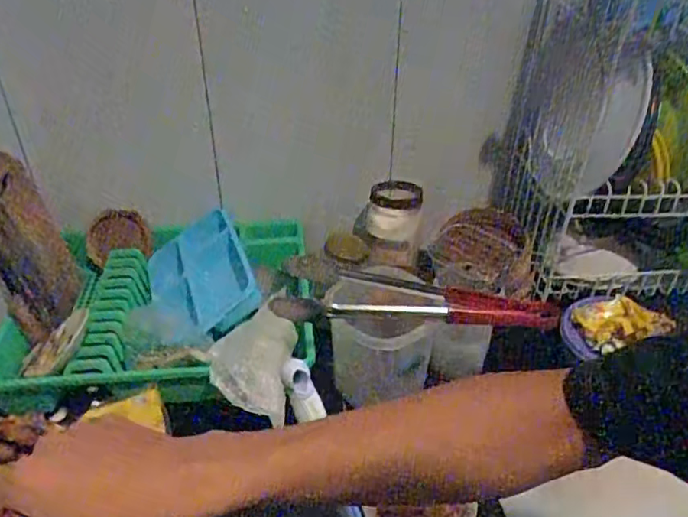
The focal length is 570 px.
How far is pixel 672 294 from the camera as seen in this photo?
893 millimetres

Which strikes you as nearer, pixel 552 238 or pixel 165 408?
pixel 165 408

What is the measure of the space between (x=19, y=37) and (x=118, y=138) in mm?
189

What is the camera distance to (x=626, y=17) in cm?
65.9

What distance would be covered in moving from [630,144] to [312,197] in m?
0.490

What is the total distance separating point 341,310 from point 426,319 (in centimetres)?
10.1

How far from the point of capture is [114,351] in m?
0.802

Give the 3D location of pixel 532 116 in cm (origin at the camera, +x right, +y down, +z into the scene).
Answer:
(27.8, -21.0, 84.9)

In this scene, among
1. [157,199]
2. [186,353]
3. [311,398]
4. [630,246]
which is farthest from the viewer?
[157,199]

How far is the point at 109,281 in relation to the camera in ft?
3.044

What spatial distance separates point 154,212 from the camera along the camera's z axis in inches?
40.30

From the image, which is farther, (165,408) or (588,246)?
(588,246)

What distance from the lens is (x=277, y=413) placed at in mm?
640

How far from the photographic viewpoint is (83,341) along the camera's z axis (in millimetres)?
815

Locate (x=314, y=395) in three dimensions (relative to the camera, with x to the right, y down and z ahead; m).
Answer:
(-0.027, 0.125, 0.523)

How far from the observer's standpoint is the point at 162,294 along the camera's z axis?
2.963ft

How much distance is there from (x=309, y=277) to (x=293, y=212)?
27.9 centimetres

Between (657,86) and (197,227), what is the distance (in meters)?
0.744

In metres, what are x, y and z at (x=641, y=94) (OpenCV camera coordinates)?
(0.376, -0.207, 0.726)

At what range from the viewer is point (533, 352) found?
31.01 inches

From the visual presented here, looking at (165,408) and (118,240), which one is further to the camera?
(118,240)

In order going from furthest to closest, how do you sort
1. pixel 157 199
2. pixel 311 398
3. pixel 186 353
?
1. pixel 157 199
2. pixel 186 353
3. pixel 311 398

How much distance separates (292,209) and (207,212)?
0.150 meters
